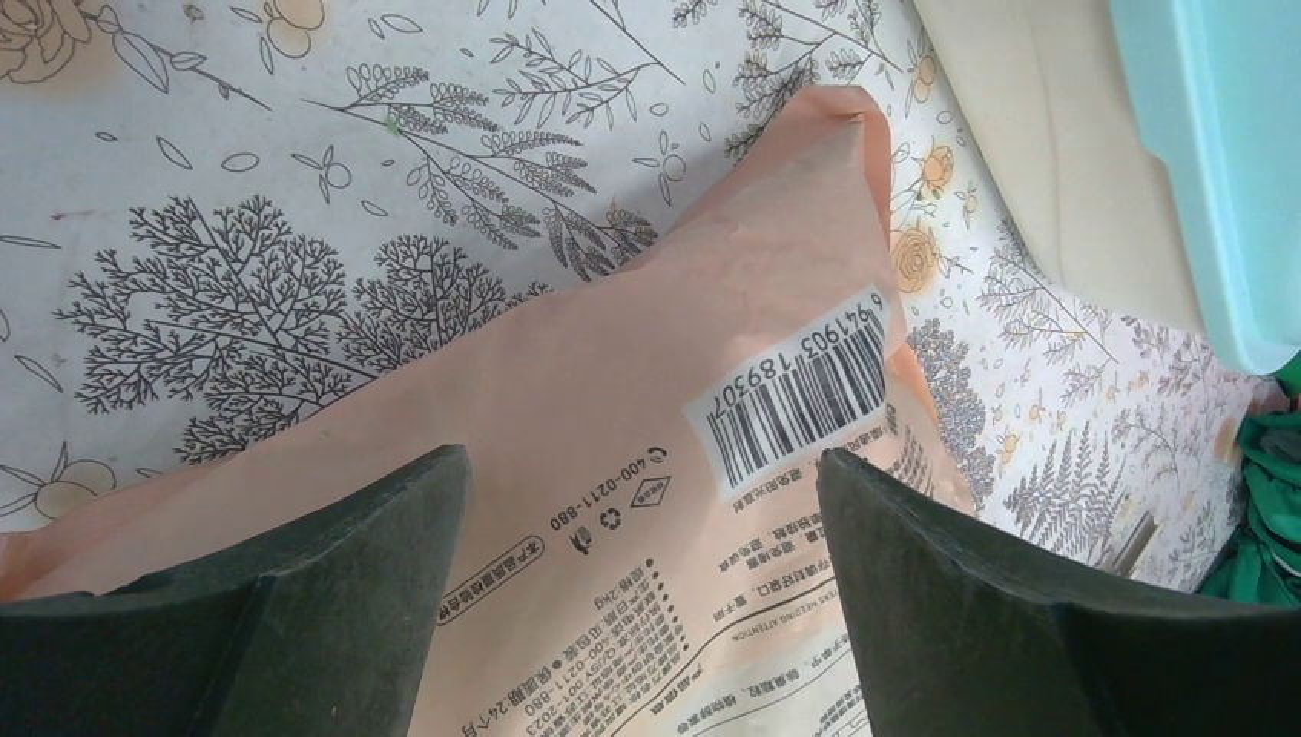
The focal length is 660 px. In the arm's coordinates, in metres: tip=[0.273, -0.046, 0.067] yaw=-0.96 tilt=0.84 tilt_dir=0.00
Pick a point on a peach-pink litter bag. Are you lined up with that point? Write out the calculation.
Peach-pink litter bag: pixel (648, 399)
Going straight down, the gripper lands at: (626, 448)
Gap right in the image ≈ 0.007 m
Gap up in the image ≈ 0.011 m
Image right, in the arm's axes = (cos(yaw), sin(yaw)) = (cos(-0.96), sin(-0.96)) = (0.574, -0.819)
Image up, in the arm's axes = (-sin(yaw), cos(yaw)) = (0.819, 0.574)
Move = gap right × image right + gap up × image up = 0.007 × (0.574, -0.819) + 0.011 × (0.819, 0.574) = (0.013, 0.001) m
New position = tip + move = (0.273, -0.046) + (0.013, 0.001) = (0.286, -0.045) m
Length of the move = √(0.013² + 0.001²) = 0.013 m
Lined up (within 0.02 m)? 0.013 < 0.02, so yes
